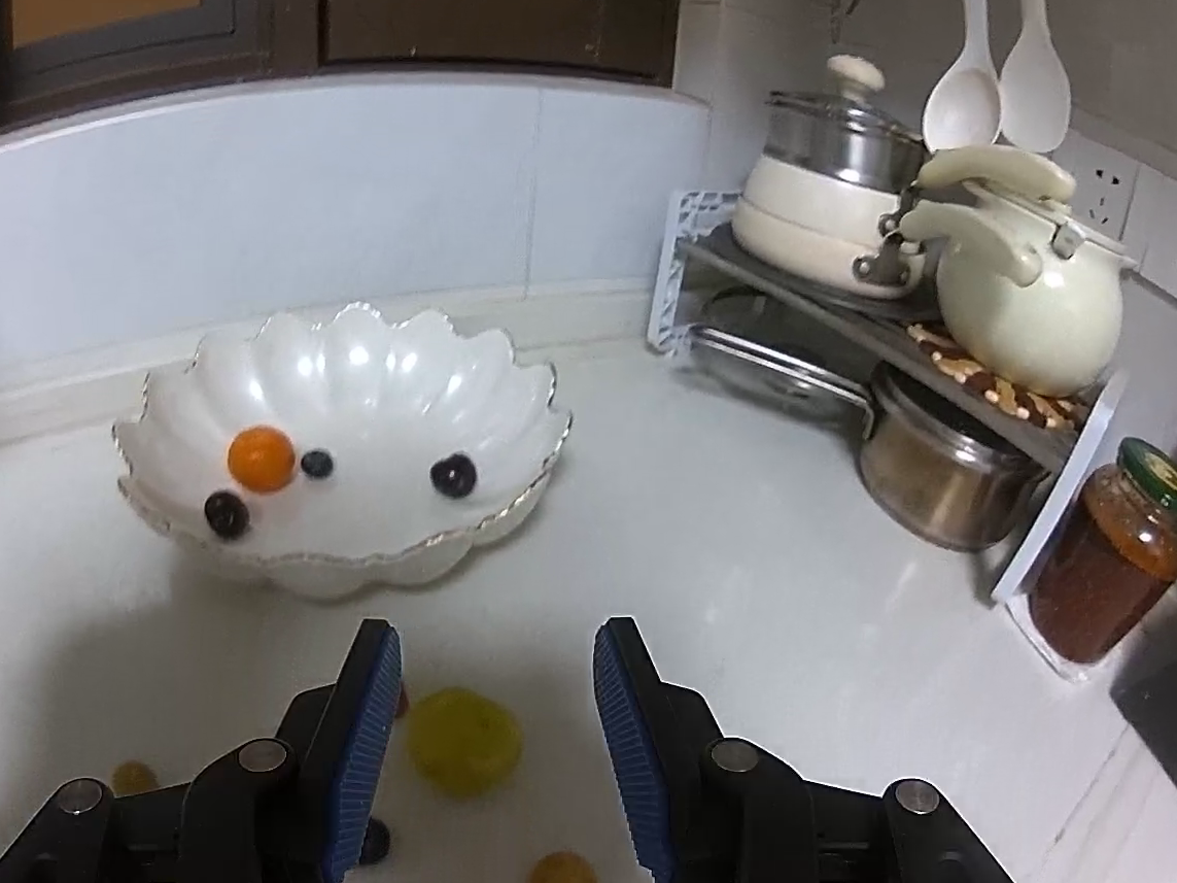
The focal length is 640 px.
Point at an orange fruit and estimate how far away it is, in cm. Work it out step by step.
Location: (261, 460)
Edges: (261, 426), (261, 493)
Apparent size = 493 - 426 = 67 px
True size ≈ 4.3 cm
Distance = focal length * true size / apparent size = 640 * 4.3 / 67 = 41.1 cm
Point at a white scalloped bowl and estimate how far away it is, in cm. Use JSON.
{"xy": [381, 395], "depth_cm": 48.2}
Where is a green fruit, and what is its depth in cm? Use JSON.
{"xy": [461, 735], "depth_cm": 23.7}
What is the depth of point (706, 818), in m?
0.069
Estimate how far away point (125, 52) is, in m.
0.422
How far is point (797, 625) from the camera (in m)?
0.338
